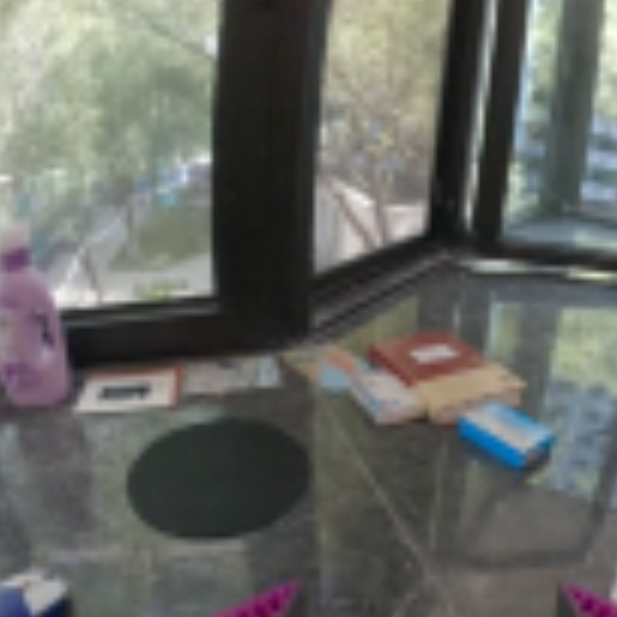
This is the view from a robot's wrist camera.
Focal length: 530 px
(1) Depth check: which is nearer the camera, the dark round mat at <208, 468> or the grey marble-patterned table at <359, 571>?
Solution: Pretty sure it's the grey marble-patterned table.
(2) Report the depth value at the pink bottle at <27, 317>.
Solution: 69.1 centimetres from the camera.
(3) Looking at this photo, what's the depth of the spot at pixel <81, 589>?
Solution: Around 41.8 centimetres.
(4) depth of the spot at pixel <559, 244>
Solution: The depth is 137.7 centimetres.
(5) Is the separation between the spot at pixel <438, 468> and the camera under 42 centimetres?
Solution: no
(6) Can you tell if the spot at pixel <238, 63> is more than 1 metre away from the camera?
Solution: no
